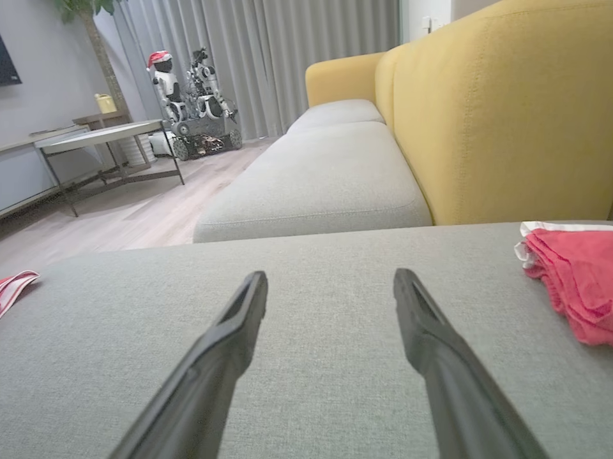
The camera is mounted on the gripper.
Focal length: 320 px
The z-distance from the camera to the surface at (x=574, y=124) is 49 centimeters.
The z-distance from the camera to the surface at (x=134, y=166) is 326 centimeters.
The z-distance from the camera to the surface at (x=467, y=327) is 27 centimeters.
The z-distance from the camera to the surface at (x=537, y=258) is 31 centimeters.
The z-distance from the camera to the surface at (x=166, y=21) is 363 centimeters.
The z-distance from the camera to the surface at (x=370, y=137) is 123 centimeters.
